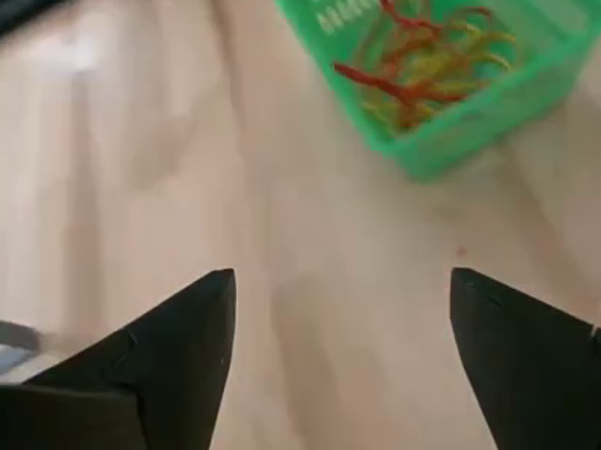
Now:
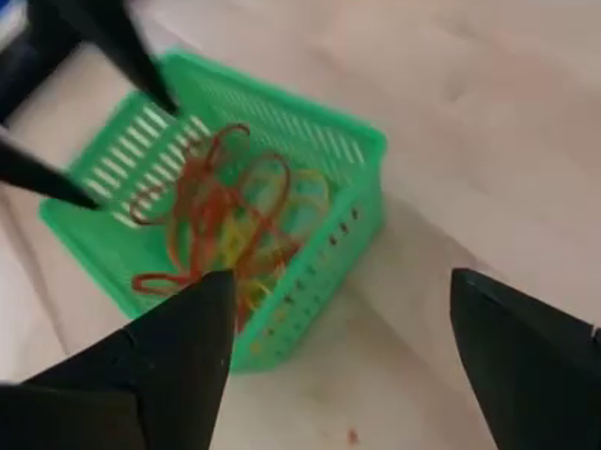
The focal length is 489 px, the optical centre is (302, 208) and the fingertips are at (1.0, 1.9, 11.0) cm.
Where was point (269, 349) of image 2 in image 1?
[422, 162]
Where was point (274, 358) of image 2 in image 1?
[423, 172]
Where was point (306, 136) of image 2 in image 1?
out of view
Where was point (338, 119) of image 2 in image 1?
out of view
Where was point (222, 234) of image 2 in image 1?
[410, 60]
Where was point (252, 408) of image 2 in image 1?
[386, 203]
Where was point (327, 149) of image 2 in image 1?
[548, 12]
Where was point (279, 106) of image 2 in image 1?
out of view
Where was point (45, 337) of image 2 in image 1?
[220, 98]
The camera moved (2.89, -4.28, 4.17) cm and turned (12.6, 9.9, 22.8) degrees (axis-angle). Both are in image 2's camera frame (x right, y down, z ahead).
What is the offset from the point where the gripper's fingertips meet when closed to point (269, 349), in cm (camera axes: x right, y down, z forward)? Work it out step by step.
In image 1: (422, 162)
Lens distortion: small
Corrected for the turn = (422, 162) rotated by (-12.6, -9.9, -22.8) degrees = (331, 242)
Parallax in y = 242 - 349 = -107 px
Pixels from centre = 242 - 208 = 34 px
Depth = (focal length × move down - pixels from centre × move ahead) / parallax = (489 × (-4.28) - 34 × 4.17) / (-107) = (-2092.92 - 141.78) / (-107) = -2234.7 / (-107) = 20.9 cm
Right of the camera = (x - centre x) × depth / focal length = (269 - 302) × 20.9 / 489 = -1.4 cm
Down from the camera = (y - centre y) × depth / focal length = (349 - 208) × 20.9 / 489 = 6.0 cm
Offset = (right, down, depth) - fingertips = (-1.4, 6.0, 20.9) - (1.0, 1.9, 11.0) = (-2.4, 4.1, 9.9) cm
Between the fingers? no
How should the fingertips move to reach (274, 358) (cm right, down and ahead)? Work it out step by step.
In image 1: (423, 172)
Lens distortion: small
Corrected for the turn = (423, 172) rotated by (-12.6, -9.9, -22.8) degrees = (336, 250)
Parallax in y = 250 - 358 = -108 px
Pixels from centre = 250 - 208 = 42 px
Depth = (focal length × move down - pixels from centre × move ahead) / parallax = (489 × (-4.28) - 42 × 4.17) / (-108) = (-2092.92 - 175.14) / (-108) = -2268.06 / (-108) = 21.0 cm
Right of the camera = (x - centre x) × depth / focal length = (274 - 302) × 21.0 / 489 = -1.2 cm
Down from the camera = (y - centre y) × depth / focal length = (358 - 208) × 21.0 / 489 = 6.4 cm
Offset = (right, down, depth) - fingertips = (-1.2, 6.4, 21.0) - (1.0, 1.9, 11.0) = (-2.2, 4.5, 10.0) cm
Between the fingers? no
